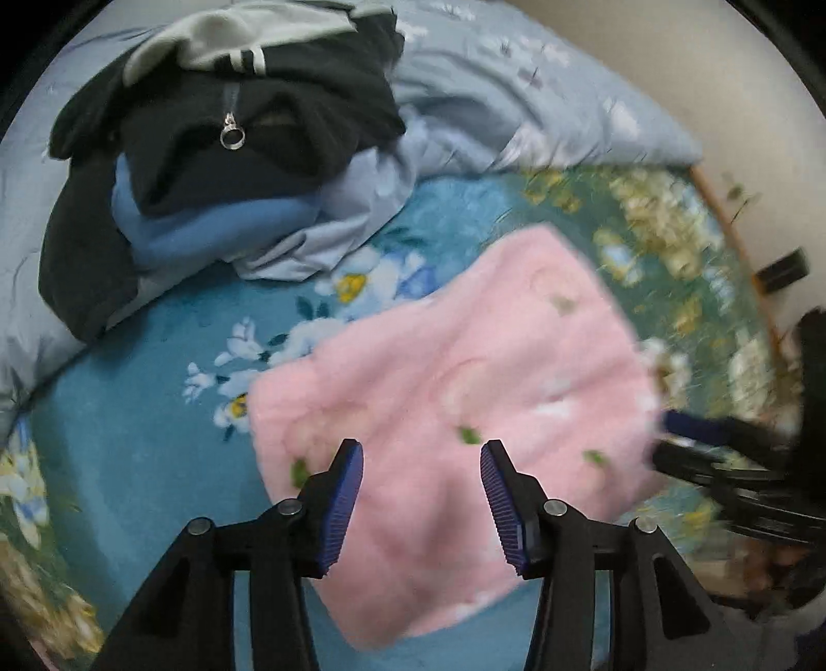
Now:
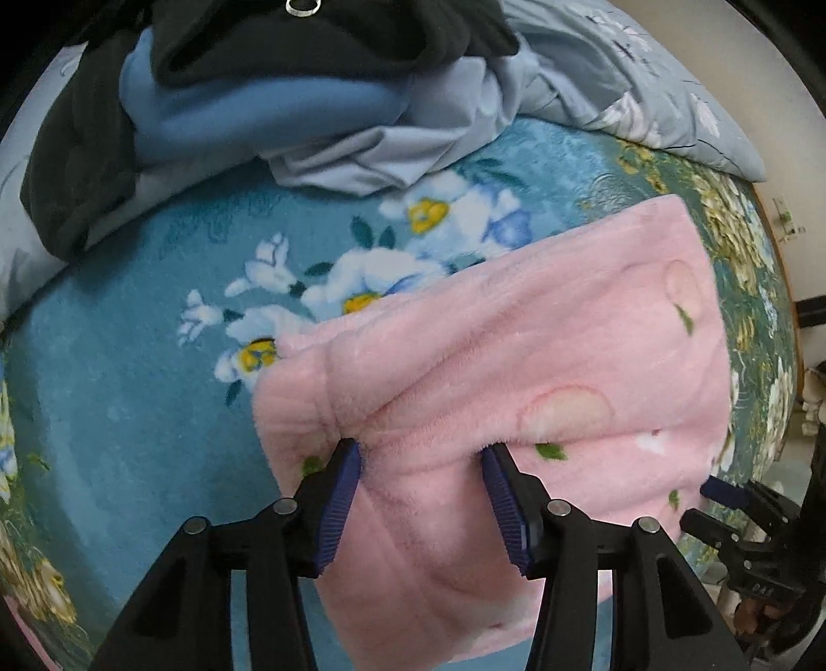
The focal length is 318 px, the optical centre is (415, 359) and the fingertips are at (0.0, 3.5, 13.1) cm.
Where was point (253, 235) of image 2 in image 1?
[229, 319]
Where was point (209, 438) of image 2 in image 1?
[213, 469]
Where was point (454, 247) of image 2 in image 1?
[372, 308]
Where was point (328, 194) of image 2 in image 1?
[277, 283]
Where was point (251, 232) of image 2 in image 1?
[227, 317]
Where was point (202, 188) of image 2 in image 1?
[187, 285]
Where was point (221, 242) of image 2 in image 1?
[207, 326]
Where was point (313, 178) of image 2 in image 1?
[265, 272]
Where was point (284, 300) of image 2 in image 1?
[257, 364]
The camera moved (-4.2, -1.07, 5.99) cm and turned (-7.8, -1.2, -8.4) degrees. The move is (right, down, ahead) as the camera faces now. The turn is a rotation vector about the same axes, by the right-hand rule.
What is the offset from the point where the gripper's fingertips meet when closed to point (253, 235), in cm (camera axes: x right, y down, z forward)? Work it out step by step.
Same point in image 1: (229, 319)
Lens distortion: too large to triangulate
Depth ≈ 15.7 cm
Right of the camera ≈ -9.4 cm
Down from the camera ≈ -7.2 cm
From the fingertips = (right, down, depth) − fingertips = (-9.4, -7.2, 15.7) − (0.0, 3.5, 13.1) = (-9.4, -10.7, 2.6) cm
Would the fingertips close on that exact spot? no
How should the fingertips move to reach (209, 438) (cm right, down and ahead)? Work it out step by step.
Same point in image 1: (213, 469)
Lens distortion: too large to triangulate
Depth ≈ 13.8 cm
Right of the camera ≈ -10.9 cm
Down from the camera ≈ 4.2 cm
From the fingertips = (right, down, depth) − fingertips = (-10.9, 4.2, 13.8) − (0.0, 3.5, 13.1) = (-10.9, 0.7, 0.7) cm
Would the fingertips close on that exact spot? no
